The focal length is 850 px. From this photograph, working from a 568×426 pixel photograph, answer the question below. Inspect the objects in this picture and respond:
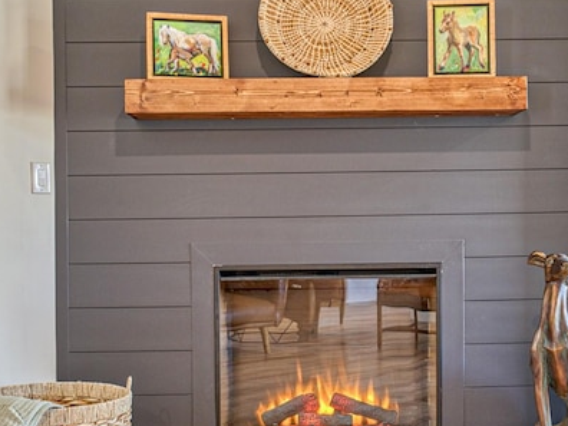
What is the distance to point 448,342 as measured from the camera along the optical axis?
2.98 m

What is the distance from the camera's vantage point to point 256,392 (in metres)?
3.08

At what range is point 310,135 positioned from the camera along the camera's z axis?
3.02m

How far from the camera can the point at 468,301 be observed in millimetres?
2978

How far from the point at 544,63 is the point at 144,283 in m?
1.63

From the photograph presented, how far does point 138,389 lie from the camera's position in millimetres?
2995

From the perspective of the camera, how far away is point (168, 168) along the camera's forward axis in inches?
119

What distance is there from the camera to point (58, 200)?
3.03m

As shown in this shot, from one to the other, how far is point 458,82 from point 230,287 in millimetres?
1073

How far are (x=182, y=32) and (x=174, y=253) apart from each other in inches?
30.2

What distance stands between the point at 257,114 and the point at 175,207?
17.6 inches

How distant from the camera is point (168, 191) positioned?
302cm

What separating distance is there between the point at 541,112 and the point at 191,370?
61.0 inches

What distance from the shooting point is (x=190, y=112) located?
9.42 ft

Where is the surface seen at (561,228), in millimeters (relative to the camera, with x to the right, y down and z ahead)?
(998, 56, 2990)

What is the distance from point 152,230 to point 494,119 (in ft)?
4.19

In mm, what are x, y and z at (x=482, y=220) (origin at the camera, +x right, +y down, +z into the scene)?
(712, 25, 3000)

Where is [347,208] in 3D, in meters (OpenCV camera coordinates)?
(0.23, -0.02, 3.01)
